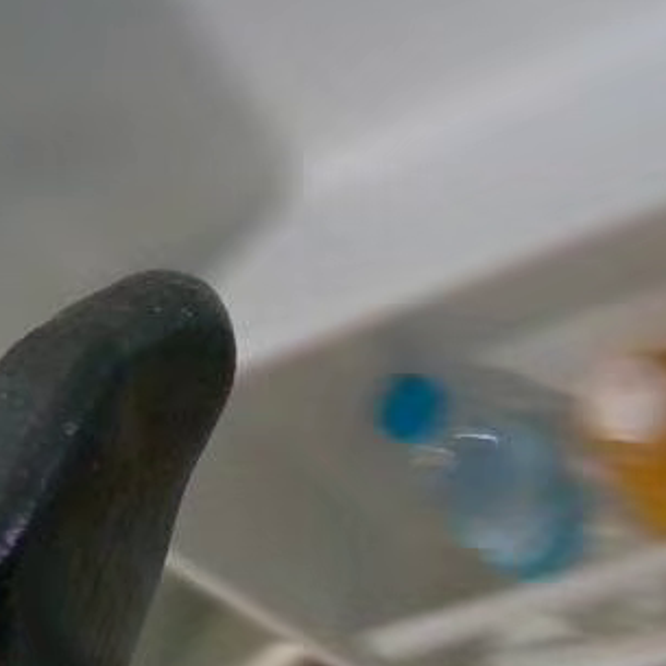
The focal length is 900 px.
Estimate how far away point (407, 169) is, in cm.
32.2
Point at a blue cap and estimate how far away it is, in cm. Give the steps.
Position in the image: (411, 411)
Endpoints: (404, 441), (420, 376)
Size in pixels = sqrt((420 - 404)**2 + (441 - 376)**2) = 67 px
Real size ~ 3.1 cm
Distance = focal length * real size / size in pixels = 900 * 3.1 / 67 = 41.6 cm
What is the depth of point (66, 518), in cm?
6.4
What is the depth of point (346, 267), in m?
0.307
